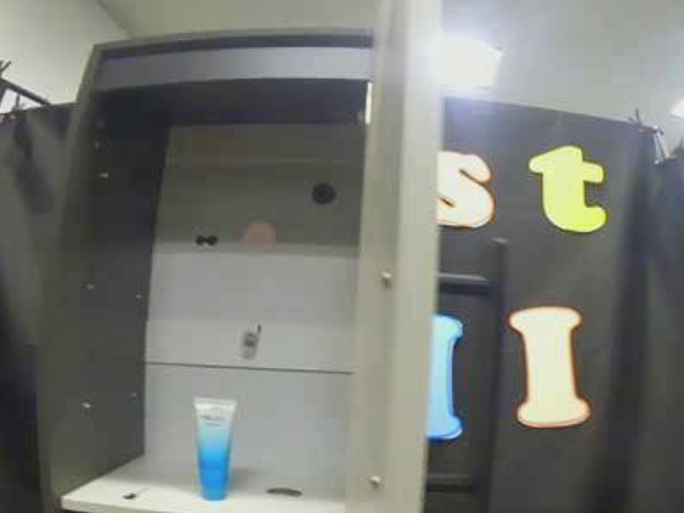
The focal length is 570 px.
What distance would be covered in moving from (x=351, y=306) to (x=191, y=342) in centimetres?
25.4

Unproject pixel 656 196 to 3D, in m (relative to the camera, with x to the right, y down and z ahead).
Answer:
(0.802, -0.227, 1.340)

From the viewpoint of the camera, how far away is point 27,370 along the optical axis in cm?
106.1

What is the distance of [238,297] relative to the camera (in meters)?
0.866

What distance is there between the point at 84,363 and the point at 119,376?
100 mm

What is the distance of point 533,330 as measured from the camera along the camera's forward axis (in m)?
1.247

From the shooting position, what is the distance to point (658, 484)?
3.273ft

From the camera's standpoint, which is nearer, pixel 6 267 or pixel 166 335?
pixel 166 335

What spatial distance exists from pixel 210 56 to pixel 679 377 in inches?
44.92

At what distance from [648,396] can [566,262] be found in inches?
16.20

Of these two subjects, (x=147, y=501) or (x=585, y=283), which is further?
(x=585, y=283)

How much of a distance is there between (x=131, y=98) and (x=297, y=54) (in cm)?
22.9

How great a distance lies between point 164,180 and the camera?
0.927m

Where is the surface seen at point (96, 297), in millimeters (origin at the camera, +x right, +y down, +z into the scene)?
(-319, 46, 702)

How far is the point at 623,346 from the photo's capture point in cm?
120.4

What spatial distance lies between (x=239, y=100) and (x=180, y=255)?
29.8 cm

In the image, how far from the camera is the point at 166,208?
2.990 feet

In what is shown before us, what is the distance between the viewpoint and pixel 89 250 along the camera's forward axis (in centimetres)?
68.8

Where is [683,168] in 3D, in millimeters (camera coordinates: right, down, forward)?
(828, -307, 1250)

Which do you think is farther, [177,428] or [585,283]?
[585,283]

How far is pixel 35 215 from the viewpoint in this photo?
1245 millimetres

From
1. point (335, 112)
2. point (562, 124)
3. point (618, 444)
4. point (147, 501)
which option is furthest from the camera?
point (562, 124)

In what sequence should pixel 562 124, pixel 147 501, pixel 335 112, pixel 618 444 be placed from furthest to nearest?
pixel 562 124, pixel 618 444, pixel 335 112, pixel 147 501
